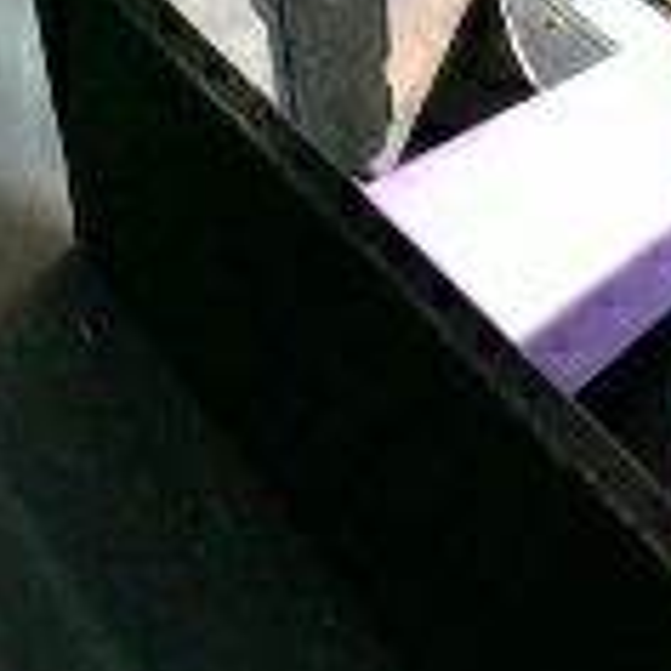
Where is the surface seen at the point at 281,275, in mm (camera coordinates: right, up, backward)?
(-6, 5, -115)

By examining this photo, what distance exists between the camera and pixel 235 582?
0.367 feet

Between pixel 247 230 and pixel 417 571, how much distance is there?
39mm

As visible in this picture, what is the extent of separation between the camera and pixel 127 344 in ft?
0.48

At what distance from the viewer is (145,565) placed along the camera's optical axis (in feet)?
0.34

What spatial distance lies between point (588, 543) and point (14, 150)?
0.14m

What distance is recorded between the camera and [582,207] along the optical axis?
15.1 cm

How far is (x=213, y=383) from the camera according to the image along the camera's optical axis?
0.449ft

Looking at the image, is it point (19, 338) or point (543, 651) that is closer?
point (543, 651)

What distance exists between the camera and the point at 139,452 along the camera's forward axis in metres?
0.12

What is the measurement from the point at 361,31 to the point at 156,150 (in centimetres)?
6.6

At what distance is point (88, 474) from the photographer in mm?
112

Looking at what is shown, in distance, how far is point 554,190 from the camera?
0.15 m

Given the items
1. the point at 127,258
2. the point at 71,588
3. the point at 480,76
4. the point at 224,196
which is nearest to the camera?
the point at 71,588

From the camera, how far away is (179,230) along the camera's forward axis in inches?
5.15

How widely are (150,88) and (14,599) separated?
0.185ft

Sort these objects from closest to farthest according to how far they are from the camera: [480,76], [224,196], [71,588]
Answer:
[71,588]
[224,196]
[480,76]

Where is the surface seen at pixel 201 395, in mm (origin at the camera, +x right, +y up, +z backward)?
(-20, -7, -141)

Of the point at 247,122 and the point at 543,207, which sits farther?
the point at 543,207

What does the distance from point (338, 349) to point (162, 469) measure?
0.098 feet

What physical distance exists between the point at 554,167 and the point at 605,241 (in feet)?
0.05

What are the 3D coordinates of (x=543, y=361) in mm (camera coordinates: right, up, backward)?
(32, -3, -137)

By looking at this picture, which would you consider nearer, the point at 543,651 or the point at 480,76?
the point at 543,651
